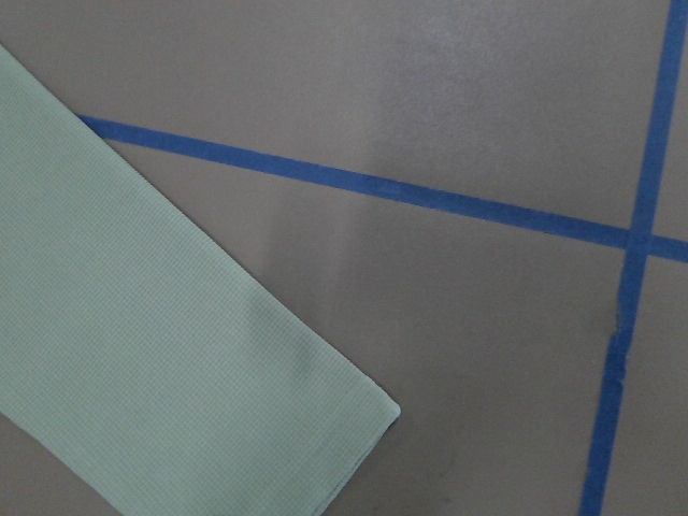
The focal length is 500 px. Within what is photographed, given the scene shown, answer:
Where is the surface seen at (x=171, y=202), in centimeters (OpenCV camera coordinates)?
(-9.1, -2.8, 26.0)

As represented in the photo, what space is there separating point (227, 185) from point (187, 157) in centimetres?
2.7

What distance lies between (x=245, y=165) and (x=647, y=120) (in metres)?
0.203

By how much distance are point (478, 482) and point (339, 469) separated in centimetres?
6.6

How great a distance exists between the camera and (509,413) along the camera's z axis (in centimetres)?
23.5

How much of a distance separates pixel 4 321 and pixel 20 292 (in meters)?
0.017

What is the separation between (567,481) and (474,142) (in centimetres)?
16.7

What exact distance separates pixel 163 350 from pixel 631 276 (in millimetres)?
232

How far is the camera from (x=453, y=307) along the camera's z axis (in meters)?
0.243

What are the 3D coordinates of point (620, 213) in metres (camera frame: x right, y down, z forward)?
(0.134, -0.021, 0.241)

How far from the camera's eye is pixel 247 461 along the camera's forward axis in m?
0.241

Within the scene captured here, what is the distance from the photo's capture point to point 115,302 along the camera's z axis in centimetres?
25.5

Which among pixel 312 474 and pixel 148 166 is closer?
pixel 312 474

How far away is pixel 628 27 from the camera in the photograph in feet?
0.826

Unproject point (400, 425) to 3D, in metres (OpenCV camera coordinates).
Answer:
(0.026, 0.081, 0.238)

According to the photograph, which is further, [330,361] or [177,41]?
[177,41]

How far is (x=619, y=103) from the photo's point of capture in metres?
0.248

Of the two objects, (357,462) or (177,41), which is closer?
(357,462)

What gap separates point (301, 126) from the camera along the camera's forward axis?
0.259 m

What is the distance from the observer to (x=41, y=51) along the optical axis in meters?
0.275

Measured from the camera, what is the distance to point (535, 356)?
23.7 cm
